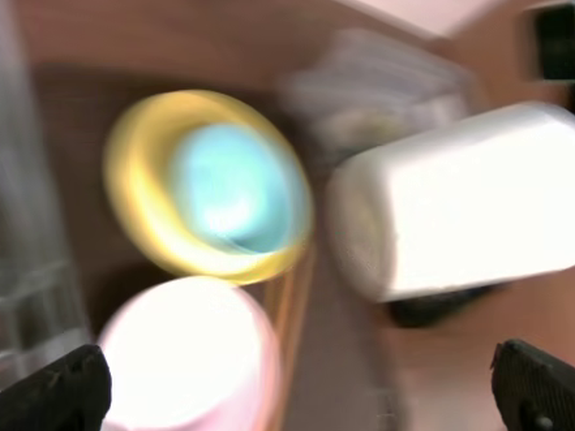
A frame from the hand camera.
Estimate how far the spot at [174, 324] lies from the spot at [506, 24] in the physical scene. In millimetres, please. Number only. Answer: 903
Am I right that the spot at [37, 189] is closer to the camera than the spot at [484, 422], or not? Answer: Yep.
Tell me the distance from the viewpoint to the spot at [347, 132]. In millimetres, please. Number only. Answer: 537
